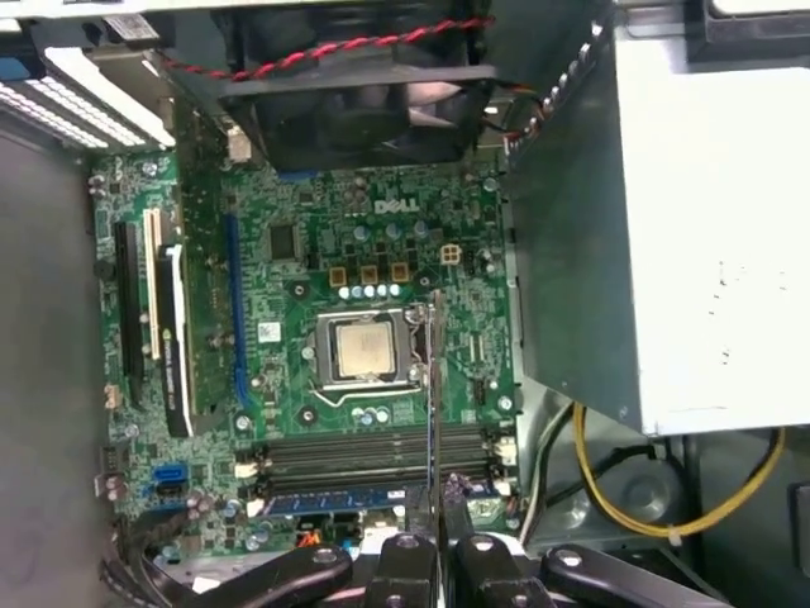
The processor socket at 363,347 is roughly 0.056 m across.
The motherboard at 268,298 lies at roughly 0.301 m from the camera.
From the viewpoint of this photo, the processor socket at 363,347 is 0.296 m away.
